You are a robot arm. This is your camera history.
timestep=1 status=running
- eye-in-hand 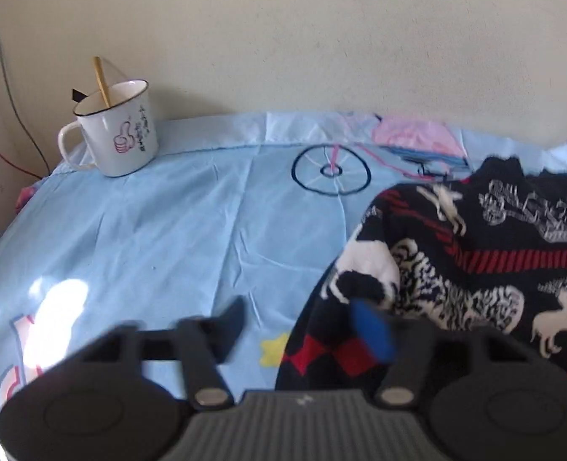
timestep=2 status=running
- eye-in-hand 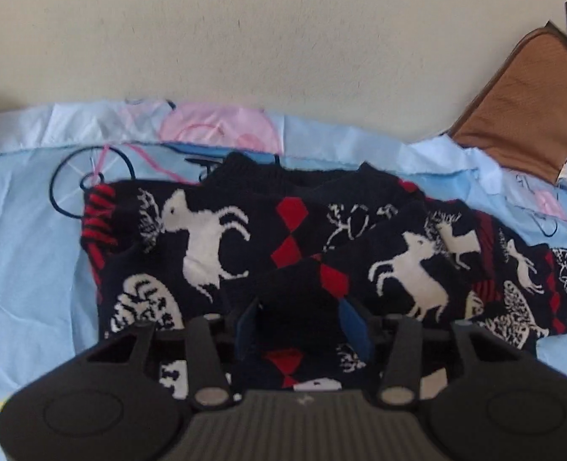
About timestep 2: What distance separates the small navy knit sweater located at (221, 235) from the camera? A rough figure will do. Roughly 0.18 m from the viewpoint.
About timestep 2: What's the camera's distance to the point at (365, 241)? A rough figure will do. 0.20 m.
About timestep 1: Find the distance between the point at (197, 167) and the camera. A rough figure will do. Maybe 0.30 m.
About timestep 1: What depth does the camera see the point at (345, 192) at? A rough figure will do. Its depth is about 0.27 m.
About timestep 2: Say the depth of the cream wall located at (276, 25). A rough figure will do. Around 0.23 m.
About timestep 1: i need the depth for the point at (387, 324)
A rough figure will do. 0.09 m, roughly.
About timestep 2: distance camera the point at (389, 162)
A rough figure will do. I'd estimate 0.33 m.
